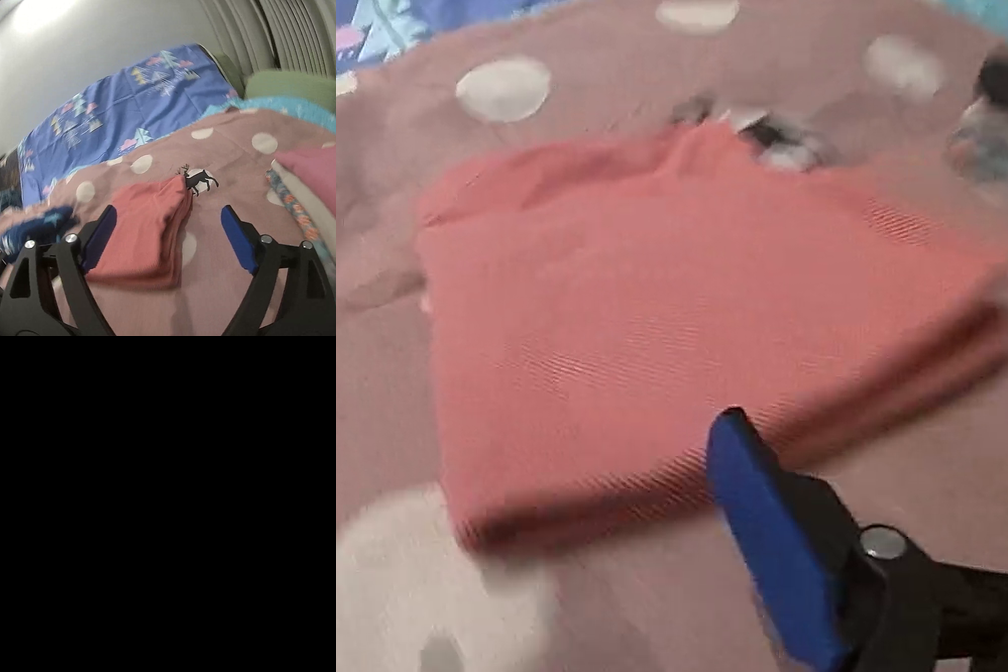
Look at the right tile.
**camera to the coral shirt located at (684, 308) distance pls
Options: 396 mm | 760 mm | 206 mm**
206 mm

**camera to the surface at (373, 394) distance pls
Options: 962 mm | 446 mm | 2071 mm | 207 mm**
207 mm

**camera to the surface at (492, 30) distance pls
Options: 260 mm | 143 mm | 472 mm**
472 mm

